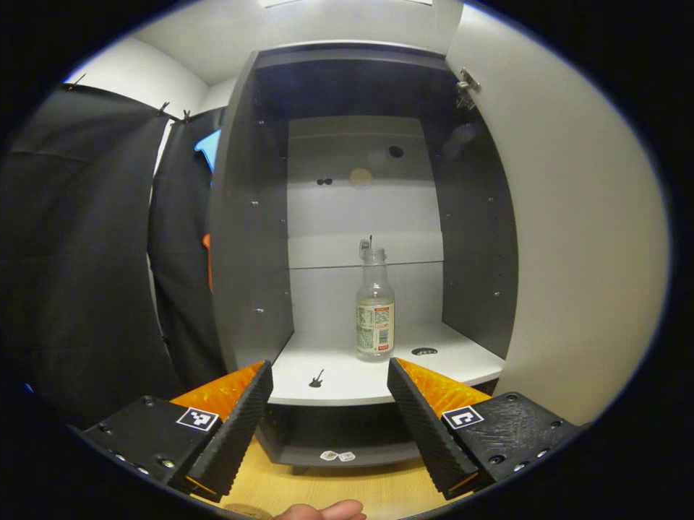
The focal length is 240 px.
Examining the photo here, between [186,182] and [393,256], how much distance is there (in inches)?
32.79

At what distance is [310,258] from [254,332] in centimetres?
23.6

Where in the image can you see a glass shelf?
(337, 374)

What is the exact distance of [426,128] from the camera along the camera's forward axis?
1.541 feet

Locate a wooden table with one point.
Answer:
[337,491]

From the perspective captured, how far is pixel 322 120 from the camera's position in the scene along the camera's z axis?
0.494m

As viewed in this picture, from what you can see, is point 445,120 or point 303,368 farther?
point 445,120

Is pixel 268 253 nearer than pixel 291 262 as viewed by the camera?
Yes

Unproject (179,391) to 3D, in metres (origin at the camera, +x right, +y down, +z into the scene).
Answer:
(-0.661, 0.602, 0.595)

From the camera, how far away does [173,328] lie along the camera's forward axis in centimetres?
65.4

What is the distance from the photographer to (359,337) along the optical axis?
33.7 cm

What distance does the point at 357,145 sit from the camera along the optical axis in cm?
49.4

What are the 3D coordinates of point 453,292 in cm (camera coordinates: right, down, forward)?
(21.8, 7.3, 43.3)

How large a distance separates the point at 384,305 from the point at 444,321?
22.9 centimetres

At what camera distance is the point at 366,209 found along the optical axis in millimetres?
483

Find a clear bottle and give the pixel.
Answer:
[375,307]

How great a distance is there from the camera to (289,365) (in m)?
0.308

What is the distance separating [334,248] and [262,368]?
1.202 ft

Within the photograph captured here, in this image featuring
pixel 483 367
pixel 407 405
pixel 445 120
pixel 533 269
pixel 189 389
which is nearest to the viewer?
pixel 407 405

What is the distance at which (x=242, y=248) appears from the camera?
259 millimetres

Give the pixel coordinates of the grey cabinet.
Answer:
(250, 238)
